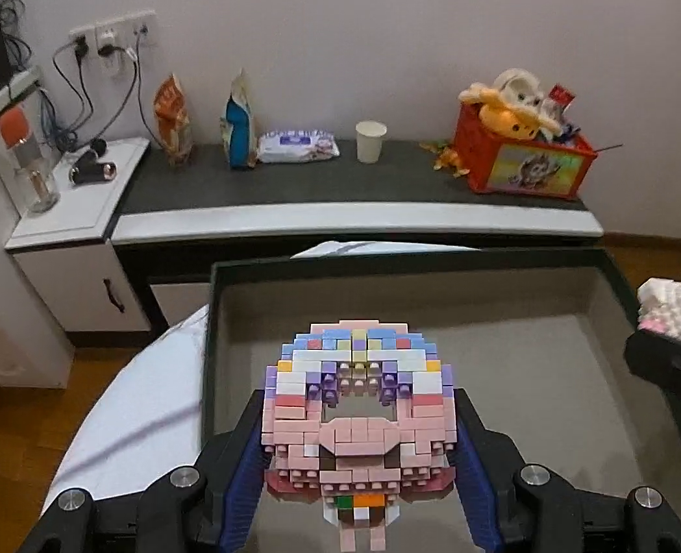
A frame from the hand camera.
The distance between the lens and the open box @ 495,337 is 26.4 centimeters.
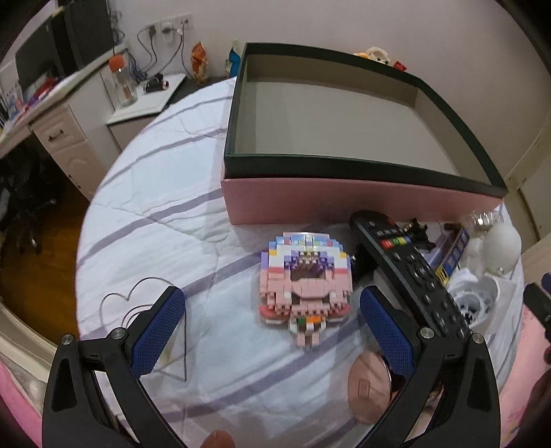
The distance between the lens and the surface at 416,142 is 20.4 centimeters.
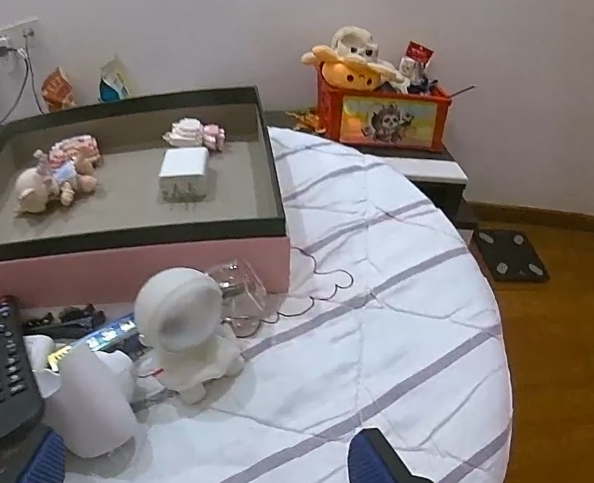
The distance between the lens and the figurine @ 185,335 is 20.2 centimeters.
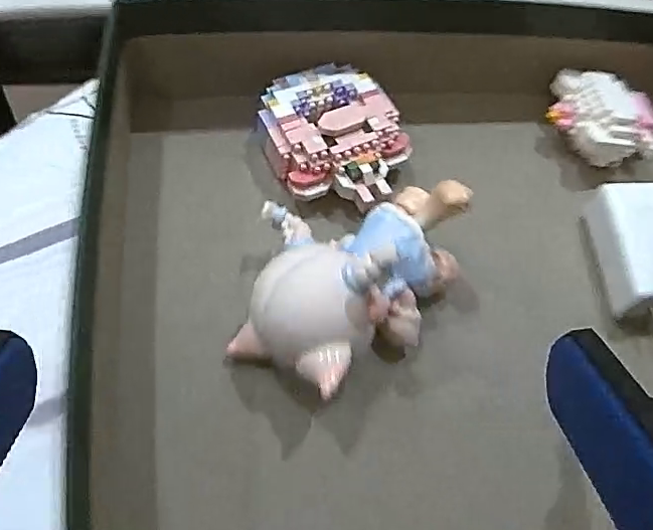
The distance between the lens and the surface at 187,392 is 19.9 centimeters.
